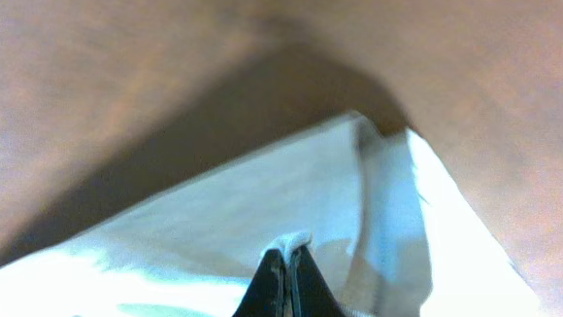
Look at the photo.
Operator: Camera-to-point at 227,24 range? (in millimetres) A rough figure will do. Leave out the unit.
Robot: 203
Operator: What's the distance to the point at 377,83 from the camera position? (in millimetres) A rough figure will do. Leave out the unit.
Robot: 200
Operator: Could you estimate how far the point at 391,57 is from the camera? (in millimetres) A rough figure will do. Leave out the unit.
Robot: 196
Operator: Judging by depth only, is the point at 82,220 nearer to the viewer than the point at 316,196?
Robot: No.
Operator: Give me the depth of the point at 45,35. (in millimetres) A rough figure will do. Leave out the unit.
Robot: 218
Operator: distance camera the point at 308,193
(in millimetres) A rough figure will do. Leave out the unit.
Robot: 201
